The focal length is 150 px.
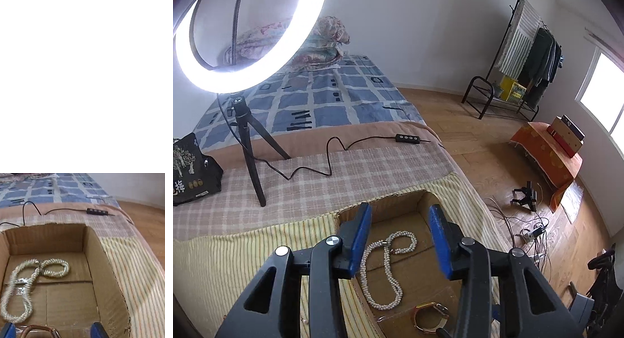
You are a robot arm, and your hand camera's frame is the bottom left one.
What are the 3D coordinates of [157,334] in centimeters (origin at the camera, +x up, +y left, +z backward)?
(-11.4, -12.3, -19.5)

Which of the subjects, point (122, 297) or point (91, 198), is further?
point (91, 198)

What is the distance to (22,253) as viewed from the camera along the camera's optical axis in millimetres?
289

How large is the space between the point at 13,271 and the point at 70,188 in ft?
2.23

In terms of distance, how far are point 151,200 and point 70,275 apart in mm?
1832

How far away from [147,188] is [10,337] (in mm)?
1923

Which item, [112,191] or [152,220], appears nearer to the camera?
[152,220]

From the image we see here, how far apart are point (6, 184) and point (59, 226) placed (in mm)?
883

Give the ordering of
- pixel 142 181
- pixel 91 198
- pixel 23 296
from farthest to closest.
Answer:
1. pixel 142 181
2. pixel 91 198
3. pixel 23 296

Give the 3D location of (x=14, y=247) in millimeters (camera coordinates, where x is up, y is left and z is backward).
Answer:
(19, 132, -280)

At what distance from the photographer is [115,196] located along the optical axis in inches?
64.48

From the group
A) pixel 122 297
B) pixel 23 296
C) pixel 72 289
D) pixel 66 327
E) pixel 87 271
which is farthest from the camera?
pixel 87 271

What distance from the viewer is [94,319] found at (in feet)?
0.66

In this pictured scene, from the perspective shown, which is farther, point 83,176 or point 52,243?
point 83,176

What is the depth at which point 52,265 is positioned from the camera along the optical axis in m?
0.27

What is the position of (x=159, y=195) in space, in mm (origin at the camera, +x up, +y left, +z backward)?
(777, -979, -1628)

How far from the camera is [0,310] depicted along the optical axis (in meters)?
0.19

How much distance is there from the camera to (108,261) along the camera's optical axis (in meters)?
0.21

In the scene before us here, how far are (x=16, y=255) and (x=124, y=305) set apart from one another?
226mm

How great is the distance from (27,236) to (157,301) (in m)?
0.27

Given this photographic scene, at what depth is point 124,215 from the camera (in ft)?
1.76

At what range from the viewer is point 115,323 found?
6.67 inches

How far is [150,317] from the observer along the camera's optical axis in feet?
0.71
